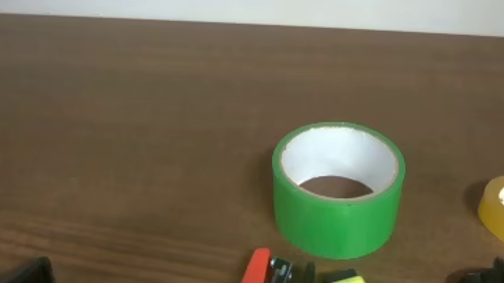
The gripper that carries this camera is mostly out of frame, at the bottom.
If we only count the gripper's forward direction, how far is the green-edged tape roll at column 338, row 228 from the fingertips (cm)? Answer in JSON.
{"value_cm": 15.4}
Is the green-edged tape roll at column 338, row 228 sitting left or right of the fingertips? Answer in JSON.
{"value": "right"}
